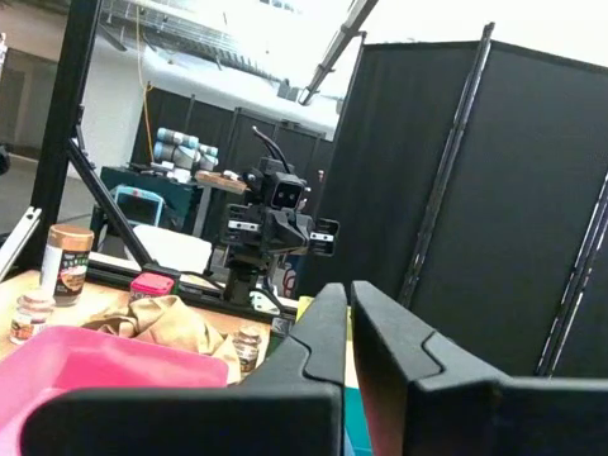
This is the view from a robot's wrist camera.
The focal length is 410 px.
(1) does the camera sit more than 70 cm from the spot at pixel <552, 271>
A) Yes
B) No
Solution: A
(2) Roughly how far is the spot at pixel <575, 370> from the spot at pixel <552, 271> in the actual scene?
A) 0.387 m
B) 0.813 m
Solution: A
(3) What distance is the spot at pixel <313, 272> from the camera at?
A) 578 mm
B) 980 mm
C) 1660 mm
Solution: C
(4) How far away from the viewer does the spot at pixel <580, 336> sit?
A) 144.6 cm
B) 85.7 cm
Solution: A
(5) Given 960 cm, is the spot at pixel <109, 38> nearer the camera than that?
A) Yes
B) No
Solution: A
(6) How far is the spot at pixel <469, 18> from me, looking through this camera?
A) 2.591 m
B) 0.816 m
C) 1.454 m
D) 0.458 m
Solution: A
